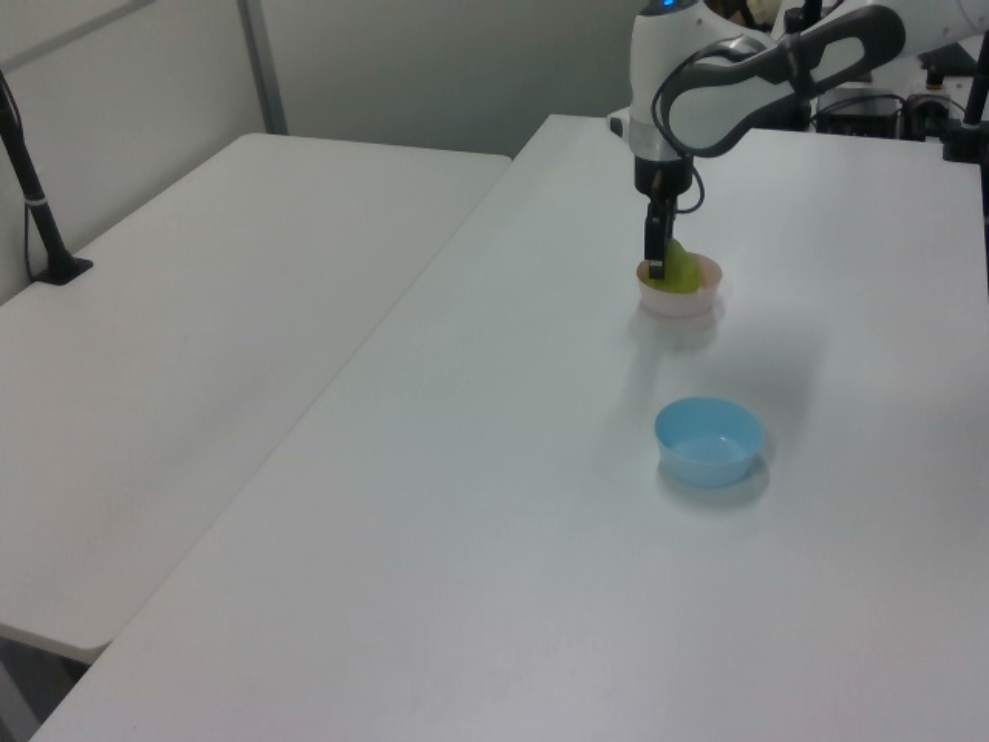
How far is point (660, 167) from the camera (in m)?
1.195
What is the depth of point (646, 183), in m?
1.196
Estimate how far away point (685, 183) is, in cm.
119.5
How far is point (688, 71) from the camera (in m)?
1.006
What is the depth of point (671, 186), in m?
1.189
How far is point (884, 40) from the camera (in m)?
0.901
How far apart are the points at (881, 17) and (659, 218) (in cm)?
36.6
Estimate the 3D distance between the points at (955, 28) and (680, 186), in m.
0.370
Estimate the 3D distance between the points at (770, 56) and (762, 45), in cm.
11.7
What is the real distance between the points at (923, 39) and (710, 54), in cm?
21.9
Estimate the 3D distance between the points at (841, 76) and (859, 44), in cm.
3.5
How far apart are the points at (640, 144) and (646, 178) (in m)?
0.048
